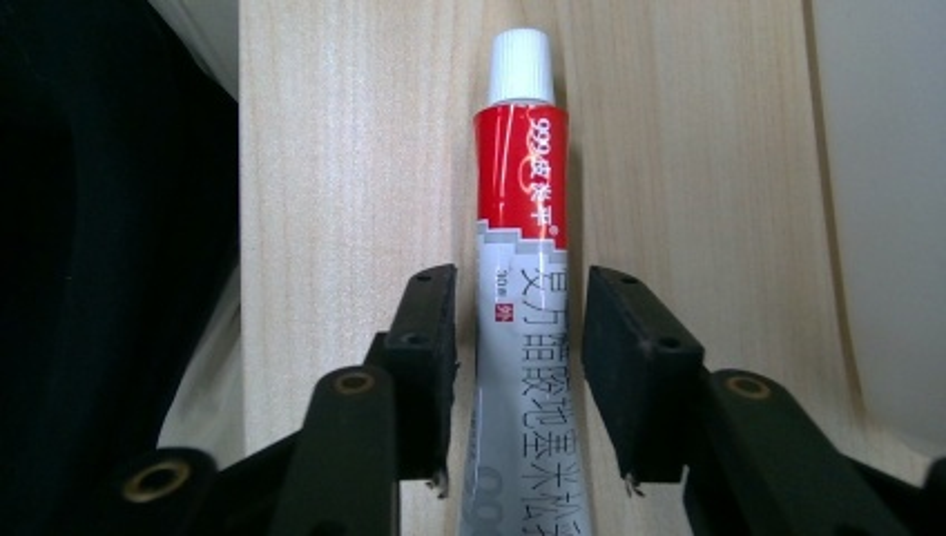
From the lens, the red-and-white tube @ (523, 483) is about 10.1 centimetres away.
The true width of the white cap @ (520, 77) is 1.3 centimetres.
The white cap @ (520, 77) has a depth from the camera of 10.6 centimetres.
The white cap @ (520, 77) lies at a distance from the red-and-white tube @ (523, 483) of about 8.7 centimetres.
